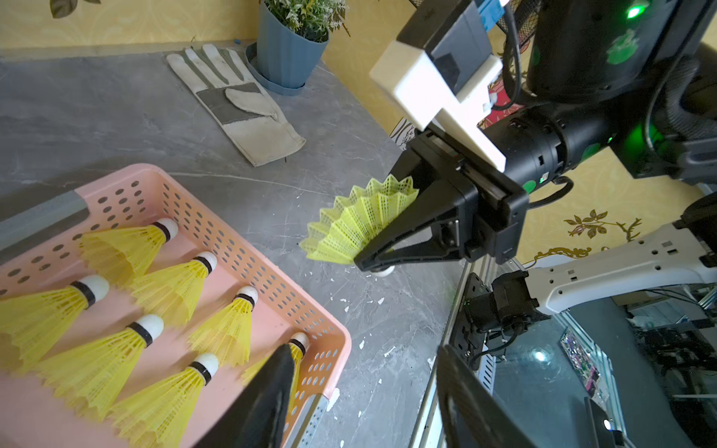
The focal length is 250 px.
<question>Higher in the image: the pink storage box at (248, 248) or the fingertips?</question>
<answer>The pink storage box at (248, 248).</answer>
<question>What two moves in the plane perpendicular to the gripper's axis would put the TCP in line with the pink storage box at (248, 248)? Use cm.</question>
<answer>12.3 cm to the left, 6.6 cm down.</answer>
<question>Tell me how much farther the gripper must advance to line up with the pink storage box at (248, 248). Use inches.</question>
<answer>6.7 in.</answer>
